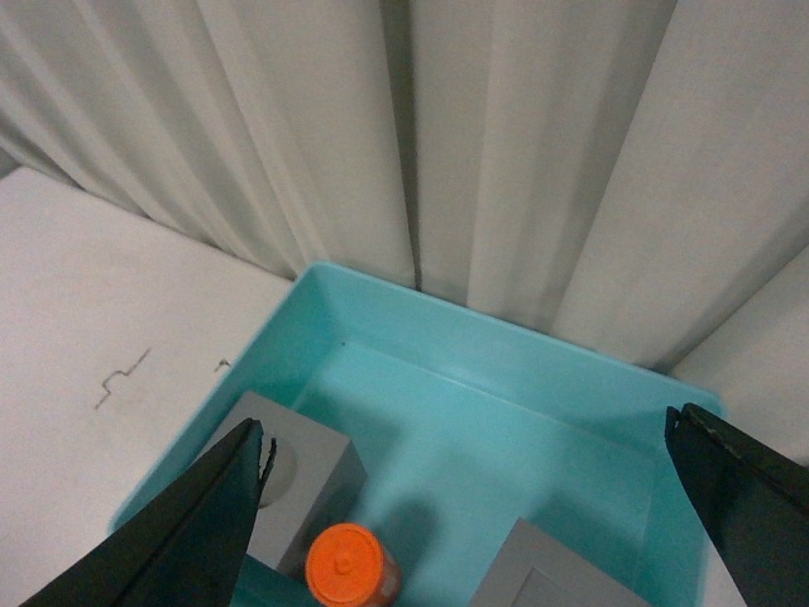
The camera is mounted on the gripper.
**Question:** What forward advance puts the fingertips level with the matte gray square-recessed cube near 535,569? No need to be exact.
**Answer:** 4 inches

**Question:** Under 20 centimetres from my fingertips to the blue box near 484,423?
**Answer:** no

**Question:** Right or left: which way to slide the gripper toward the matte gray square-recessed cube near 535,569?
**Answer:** right

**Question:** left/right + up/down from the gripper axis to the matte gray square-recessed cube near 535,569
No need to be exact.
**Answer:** right: 3 inches and down: 8 inches

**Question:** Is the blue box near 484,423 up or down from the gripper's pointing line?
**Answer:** down

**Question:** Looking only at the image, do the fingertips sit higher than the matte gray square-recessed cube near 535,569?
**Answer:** yes

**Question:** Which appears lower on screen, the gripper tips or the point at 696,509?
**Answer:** the point at 696,509

